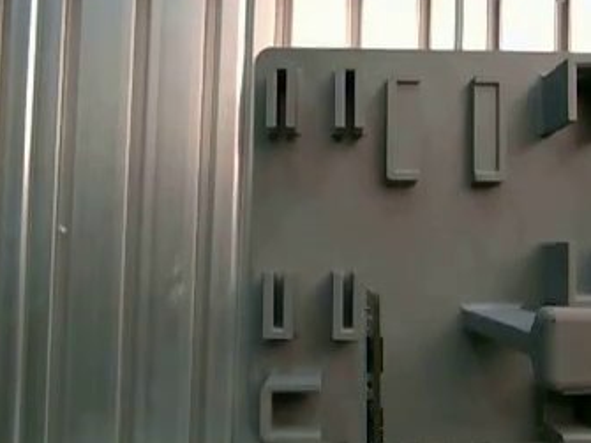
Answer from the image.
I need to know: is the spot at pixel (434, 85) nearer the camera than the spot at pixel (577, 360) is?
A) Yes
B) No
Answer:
B
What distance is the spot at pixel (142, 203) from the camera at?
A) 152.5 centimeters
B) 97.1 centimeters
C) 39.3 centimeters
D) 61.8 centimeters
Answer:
C
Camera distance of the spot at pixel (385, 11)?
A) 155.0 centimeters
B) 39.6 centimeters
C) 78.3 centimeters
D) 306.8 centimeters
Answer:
B
